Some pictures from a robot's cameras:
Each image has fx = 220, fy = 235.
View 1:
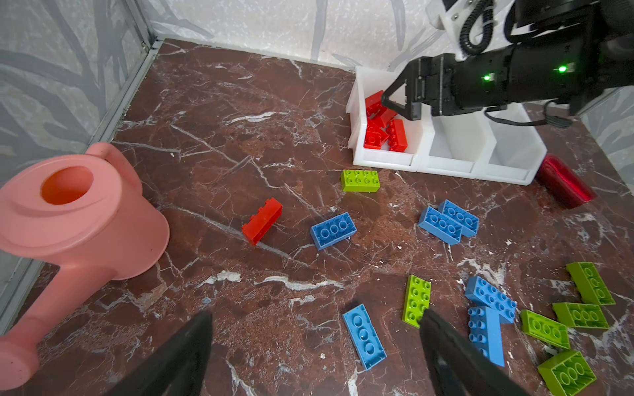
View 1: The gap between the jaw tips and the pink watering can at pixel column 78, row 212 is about 0.234 m.
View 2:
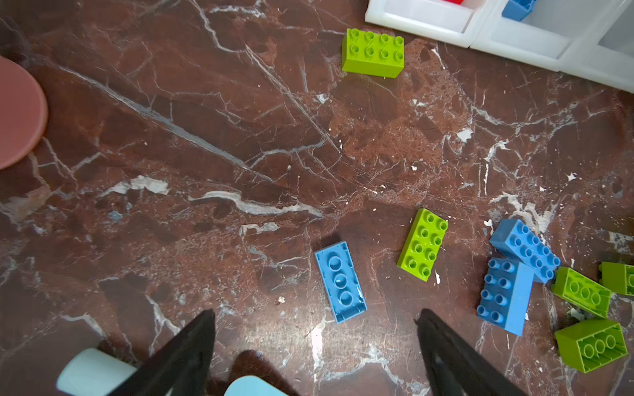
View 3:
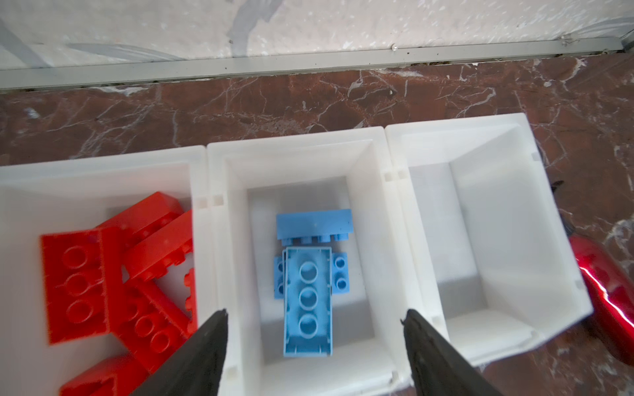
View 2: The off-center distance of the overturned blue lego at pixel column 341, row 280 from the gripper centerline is 0.026 m to the right.
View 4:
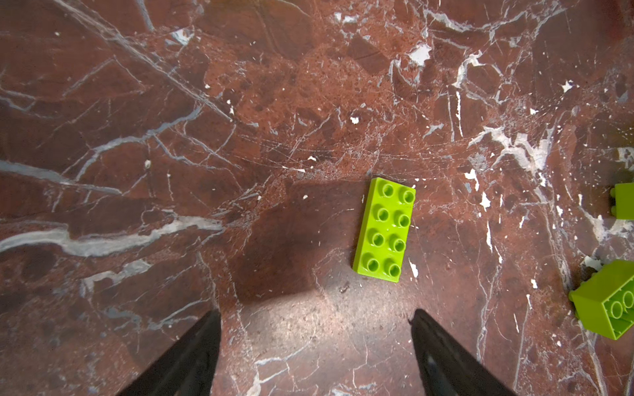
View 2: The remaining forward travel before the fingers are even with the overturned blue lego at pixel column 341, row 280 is 0.097 m.
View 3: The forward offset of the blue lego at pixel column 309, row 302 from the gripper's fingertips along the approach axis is 0.047 m.
